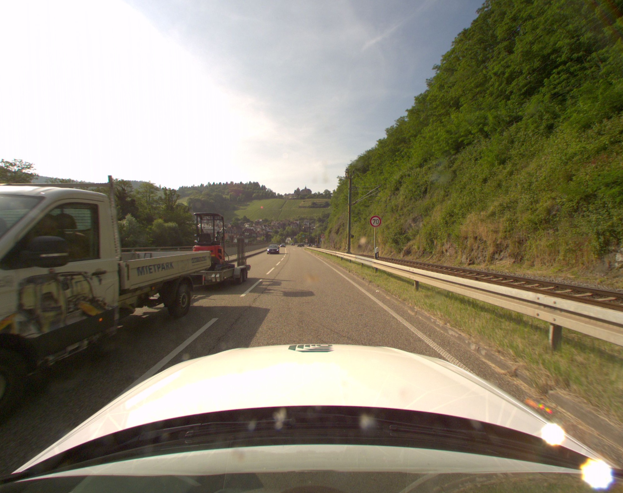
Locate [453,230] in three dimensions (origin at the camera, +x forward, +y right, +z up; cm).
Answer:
(2151, 1128, 124)

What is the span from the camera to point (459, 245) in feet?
67.5

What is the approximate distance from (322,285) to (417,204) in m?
26.8

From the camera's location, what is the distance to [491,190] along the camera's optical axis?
19403mm

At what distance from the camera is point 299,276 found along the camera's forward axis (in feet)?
41.1

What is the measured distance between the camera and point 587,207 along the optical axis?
39.5ft

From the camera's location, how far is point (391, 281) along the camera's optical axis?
8.80 m

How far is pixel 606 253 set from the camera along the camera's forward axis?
35.5ft

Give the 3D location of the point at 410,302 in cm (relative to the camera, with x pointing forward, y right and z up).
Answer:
(618, 225, -124)

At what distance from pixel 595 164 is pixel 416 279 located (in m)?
11.8

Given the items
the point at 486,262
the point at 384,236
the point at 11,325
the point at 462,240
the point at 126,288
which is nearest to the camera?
the point at 11,325

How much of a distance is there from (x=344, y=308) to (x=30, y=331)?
5137mm

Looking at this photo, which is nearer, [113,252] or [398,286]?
[113,252]

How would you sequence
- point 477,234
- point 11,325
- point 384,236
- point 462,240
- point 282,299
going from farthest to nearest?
point 384,236
point 462,240
point 477,234
point 282,299
point 11,325

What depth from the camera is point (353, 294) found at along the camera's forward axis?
26.4ft

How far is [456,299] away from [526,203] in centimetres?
1402

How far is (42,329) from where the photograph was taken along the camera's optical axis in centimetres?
269

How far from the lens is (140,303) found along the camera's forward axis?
422cm

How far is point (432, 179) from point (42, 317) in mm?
35007

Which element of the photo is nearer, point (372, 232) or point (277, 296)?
point (277, 296)

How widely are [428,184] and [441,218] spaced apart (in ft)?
34.9

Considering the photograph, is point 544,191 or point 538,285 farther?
point 544,191

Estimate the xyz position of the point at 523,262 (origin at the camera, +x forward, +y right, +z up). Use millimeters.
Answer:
(15175, 11766, -865)
